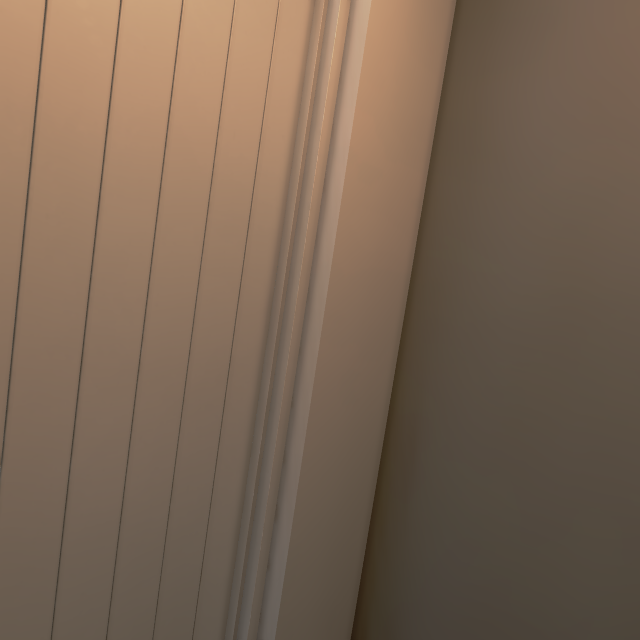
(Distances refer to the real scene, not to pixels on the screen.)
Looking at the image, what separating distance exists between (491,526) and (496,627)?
209mm

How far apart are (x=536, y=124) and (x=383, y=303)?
1.635ft

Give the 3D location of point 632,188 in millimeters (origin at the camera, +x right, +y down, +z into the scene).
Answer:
(578, -243, 877)

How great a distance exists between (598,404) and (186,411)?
2.584ft

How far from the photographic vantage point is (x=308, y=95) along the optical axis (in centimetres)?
97.6

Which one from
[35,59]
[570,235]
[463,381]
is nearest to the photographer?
[35,59]

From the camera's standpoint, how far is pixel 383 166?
104.1cm

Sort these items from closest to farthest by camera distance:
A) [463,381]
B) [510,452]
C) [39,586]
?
[39,586], [510,452], [463,381]

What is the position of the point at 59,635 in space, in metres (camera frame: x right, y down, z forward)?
(-0.444, 0.537, 0.807)

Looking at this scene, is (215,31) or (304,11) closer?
(215,31)

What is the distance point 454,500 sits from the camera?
3.571 ft

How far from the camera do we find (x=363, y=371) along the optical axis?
1114mm

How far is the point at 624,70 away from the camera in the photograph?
0.893 metres

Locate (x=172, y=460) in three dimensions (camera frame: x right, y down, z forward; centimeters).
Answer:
(-28.4, 27.1, 91.2)

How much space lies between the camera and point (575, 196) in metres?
0.942

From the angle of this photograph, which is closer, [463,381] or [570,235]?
[570,235]

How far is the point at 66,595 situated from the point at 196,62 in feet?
3.071

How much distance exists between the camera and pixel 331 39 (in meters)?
0.955

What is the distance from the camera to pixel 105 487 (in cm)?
82.3

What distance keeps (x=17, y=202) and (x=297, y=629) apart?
1.048 meters

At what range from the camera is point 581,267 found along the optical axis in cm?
92.9

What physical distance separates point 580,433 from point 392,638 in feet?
2.339

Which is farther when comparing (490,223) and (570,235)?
(490,223)
